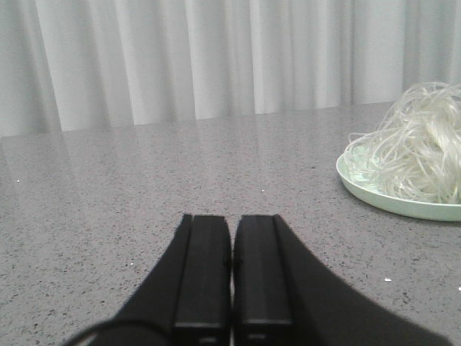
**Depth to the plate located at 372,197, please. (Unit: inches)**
Approx. 13.6 in

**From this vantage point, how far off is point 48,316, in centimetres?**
Approx. 26.6 cm

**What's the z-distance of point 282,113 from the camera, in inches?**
Approx. 30.8 in

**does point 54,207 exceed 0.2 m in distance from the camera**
Yes

